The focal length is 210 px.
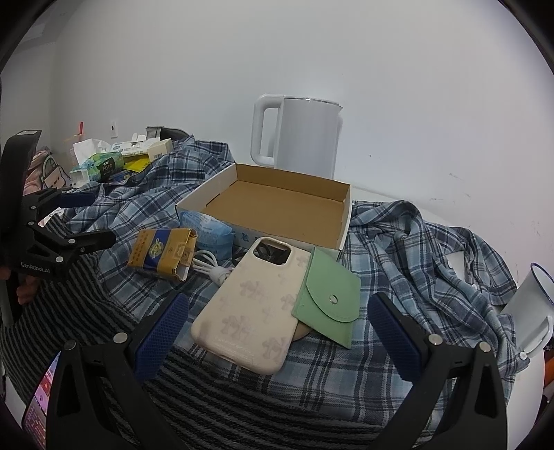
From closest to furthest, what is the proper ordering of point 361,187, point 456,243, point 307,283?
1. point 307,283
2. point 456,243
3. point 361,187

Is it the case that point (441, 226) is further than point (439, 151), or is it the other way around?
point (439, 151)

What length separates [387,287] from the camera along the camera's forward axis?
229mm

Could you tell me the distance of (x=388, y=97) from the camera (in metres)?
0.397

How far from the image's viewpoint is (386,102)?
408mm

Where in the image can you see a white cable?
(208, 263)

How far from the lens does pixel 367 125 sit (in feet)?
1.503

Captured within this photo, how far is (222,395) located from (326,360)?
0.299 ft

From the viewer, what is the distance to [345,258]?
273 millimetres

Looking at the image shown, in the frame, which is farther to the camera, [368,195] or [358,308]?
[368,195]

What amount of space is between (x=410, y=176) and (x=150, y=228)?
59.9cm

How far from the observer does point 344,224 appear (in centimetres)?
29.4

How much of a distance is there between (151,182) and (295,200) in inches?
12.45

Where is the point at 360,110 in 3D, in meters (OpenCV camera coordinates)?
(0.212, -0.303, 0.445)

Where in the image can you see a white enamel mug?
[530,312]

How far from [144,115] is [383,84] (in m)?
0.869

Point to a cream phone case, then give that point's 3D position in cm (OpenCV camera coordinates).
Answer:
(253, 301), at (-1.9, 5.7, 17.0)

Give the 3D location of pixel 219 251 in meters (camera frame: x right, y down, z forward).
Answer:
(-0.069, 0.023, 0.254)

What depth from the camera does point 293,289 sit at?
190 mm

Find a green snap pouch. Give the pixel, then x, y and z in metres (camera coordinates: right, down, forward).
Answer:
(329, 298), at (0.051, 0.064, 0.196)

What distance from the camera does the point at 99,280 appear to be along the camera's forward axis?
0.622 ft
